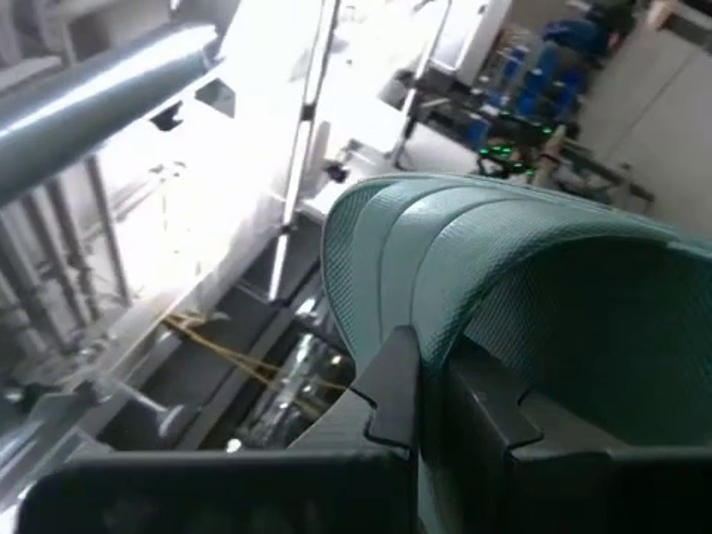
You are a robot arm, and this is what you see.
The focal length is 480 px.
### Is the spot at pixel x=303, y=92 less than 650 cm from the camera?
yes

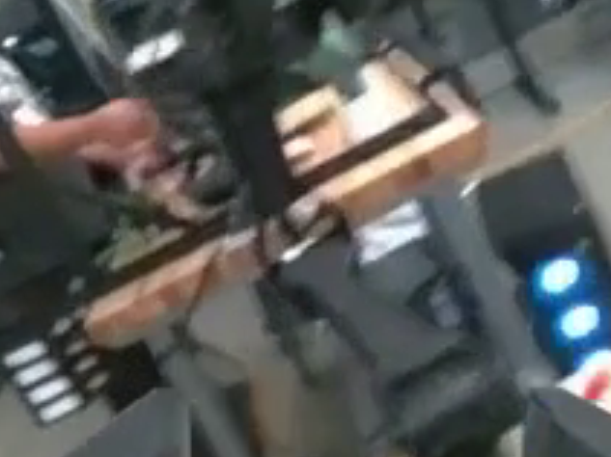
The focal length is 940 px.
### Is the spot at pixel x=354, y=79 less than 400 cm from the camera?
yes

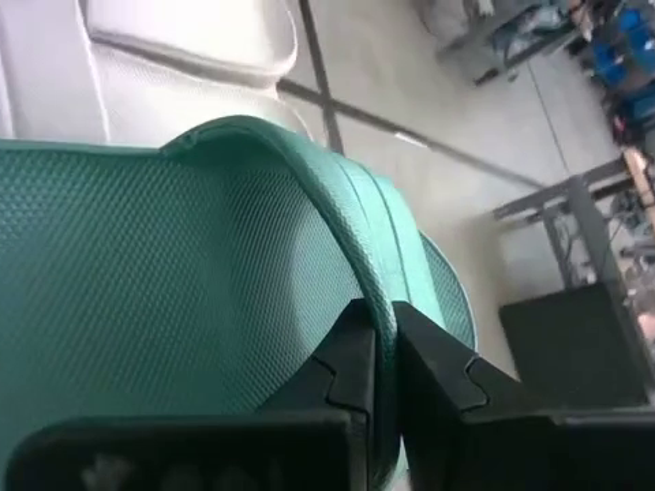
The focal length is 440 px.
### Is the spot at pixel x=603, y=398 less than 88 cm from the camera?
no

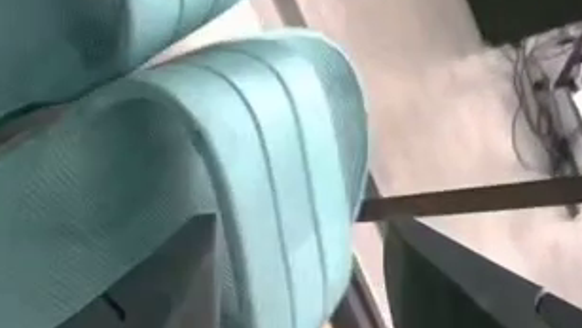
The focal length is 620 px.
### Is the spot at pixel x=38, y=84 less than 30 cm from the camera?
yes

